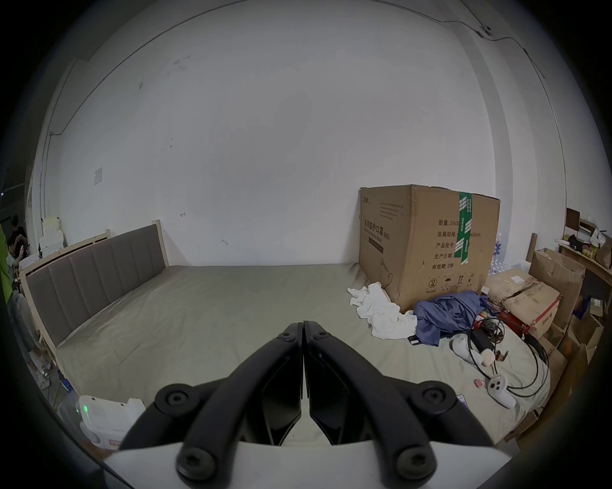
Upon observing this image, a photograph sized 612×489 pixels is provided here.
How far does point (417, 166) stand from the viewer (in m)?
1.015

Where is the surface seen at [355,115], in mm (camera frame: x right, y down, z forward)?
(314, -825, 938)

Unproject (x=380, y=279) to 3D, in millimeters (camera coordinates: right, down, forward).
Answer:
(343, 160, 790)

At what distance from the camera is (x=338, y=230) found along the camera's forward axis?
3.779ft

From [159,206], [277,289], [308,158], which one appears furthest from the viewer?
[159,206]

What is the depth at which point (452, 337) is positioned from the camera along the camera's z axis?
1.439 feet

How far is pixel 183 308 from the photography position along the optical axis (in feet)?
2.206

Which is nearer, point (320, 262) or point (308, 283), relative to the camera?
point (308, 283)

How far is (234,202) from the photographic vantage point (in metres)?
1.108

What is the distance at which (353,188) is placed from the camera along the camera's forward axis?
42.37 inches

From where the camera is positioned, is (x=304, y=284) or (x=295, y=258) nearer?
(x=304, y=284)

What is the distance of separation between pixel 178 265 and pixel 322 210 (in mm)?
1216

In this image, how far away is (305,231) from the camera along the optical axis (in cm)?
115.6

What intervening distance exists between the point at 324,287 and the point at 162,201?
1343mm

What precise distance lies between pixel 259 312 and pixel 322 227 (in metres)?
0.666

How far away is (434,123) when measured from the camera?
2.969ft

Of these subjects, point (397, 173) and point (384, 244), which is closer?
point (384, 244)

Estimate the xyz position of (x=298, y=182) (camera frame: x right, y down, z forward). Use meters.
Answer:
(-0.048, -0.383, 1.073)

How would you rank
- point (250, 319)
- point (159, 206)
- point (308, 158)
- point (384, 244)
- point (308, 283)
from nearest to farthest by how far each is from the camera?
point (250, 319), point (384, 244), point (308, 283), point (308, 158), point (159, 206)

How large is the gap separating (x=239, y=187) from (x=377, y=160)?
900mm

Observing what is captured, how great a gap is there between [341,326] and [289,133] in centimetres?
108.1

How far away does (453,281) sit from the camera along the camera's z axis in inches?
22.39

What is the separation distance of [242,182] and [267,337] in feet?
3.037
